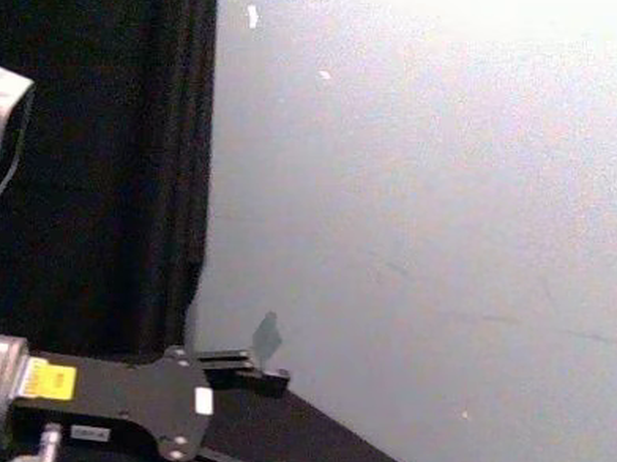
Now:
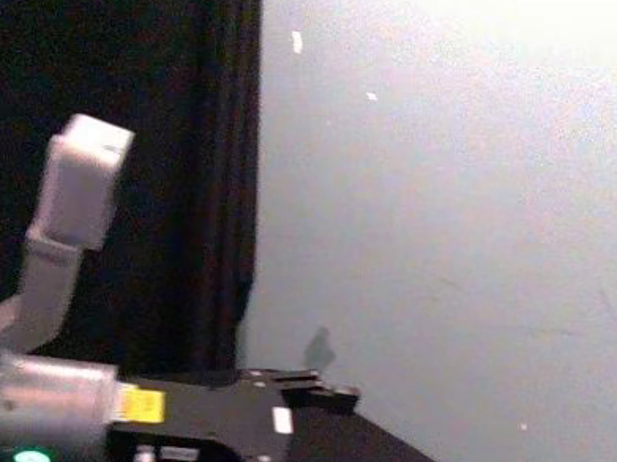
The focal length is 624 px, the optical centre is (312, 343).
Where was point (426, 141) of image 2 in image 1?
[378, 122]
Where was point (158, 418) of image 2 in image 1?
[68, 395]
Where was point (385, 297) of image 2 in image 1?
[333, 281]
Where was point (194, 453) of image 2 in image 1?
[106, 433]
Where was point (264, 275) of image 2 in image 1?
[214, 256]
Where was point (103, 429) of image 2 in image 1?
[4, 405]
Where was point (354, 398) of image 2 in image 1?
[284, 380]
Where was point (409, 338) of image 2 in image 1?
[355, 323]
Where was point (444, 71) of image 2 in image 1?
[397, 52]
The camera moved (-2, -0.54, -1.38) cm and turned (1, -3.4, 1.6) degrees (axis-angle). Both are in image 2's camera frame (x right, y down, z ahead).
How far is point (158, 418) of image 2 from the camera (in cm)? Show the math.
In image 1: (68, 395)
Lens distortion: small
Without the rotation = (68, 395) rotated by (-1, 3.4, -1.6) degrees = (111, 411)
Disparity in x = 111 - 158 = -47 px
Pixels from centre = 111 - 312 = -201 px
Depth = (focal length × move right - pixels from centre × move ahead) / disparity = (624 × (-2) - (-201) × (-1.38)) / (-47) = (-1248 - 277.38) / (-47) = -1525.38 / (-47) = 32.5 cm
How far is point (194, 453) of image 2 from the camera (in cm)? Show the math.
In image 1: (106, 433)
Lens distortion: small
Without the rotation = (106, 433) rotated by (-1, 3.4, -1.6) degrees = (149, 448)
Disparity in x = 149 - 194 = -45 px
Pixels from centre = 149 - 312 = -163 px
Depth = (focal length × move right - pixels from centre × move ahead) / disparity = (624 × (-2) - (-163) × (-1.38)) / (-45) = (-1248 - 224.94) / (-45) = -1472.94 / (-45) = 32.7 cm
